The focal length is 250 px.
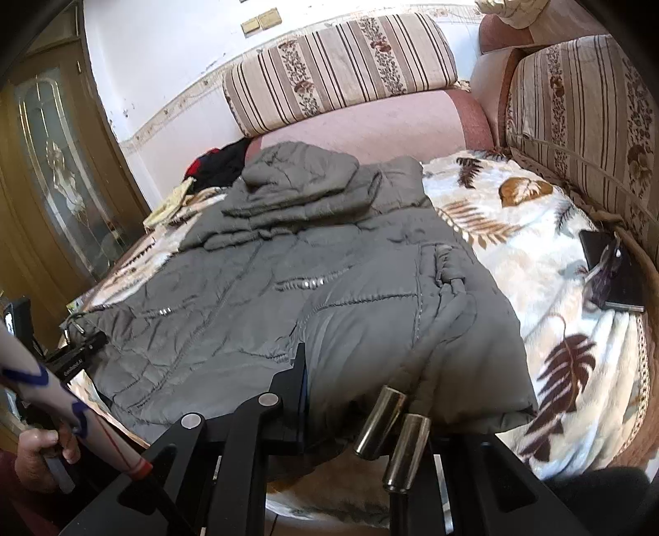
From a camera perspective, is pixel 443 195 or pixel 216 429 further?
pixel 443 195

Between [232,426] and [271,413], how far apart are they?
0.55 inches

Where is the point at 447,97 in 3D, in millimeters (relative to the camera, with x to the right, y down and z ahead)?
(365, -561, 541)

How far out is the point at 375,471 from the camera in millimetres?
142

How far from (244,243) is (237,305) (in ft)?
0.57

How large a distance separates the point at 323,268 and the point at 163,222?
93.4 cm

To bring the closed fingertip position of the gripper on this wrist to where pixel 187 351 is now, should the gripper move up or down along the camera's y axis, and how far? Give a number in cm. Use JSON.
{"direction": "down", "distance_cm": 3.5}

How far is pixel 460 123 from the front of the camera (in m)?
0.54

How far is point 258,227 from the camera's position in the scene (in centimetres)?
40.3

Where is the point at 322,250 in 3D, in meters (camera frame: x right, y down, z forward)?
(-0.005, -0.043, 0.314)

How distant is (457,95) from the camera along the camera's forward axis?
1.763 feet

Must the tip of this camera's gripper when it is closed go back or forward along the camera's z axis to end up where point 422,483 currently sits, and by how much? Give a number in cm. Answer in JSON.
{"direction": "back", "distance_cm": 8.4}

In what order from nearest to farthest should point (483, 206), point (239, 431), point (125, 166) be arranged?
1. point (239, 431)
2. point (483, 206)
3. point (125, 166)

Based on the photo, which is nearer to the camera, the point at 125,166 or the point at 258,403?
the point at 258,403

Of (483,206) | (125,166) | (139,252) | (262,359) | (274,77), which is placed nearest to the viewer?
(262,359)

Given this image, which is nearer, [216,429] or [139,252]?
[216,429]

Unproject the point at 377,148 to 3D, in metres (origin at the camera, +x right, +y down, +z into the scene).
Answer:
(0.144, -0.388, 0.636)

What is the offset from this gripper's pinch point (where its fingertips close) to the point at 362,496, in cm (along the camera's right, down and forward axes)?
(2.5, 11.3, 0.3)

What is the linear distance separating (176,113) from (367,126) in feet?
3.28

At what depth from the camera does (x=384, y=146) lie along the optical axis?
0.63 meters

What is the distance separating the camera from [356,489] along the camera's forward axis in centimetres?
13.7

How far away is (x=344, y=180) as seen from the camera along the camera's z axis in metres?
0.39

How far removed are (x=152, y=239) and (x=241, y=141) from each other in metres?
0.53

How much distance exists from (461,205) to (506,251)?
148 millimetres

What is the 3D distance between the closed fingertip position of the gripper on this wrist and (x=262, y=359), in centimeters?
9.8

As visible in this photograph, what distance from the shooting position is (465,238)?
29.3cm

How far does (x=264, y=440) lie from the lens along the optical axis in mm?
63
